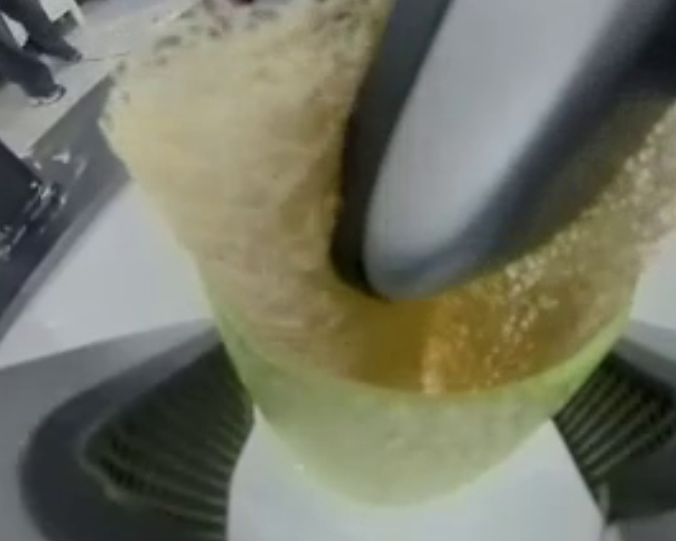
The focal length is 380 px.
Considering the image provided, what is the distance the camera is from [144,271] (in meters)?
0.19

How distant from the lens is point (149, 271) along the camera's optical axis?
18.7cm

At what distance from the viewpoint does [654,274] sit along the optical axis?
12.4 centimetres

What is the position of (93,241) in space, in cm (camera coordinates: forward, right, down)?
(19.5, -13.0, -0.9)

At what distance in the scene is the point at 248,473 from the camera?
0.14m

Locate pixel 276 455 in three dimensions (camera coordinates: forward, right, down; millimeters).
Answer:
(143, -22, 67)

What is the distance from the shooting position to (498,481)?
4.71 inches

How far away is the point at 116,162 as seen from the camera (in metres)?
0.20

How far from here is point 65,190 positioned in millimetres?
195

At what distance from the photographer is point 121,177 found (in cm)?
19.7

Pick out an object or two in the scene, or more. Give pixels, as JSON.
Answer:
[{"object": "inner wall", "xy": [246, 149]}]
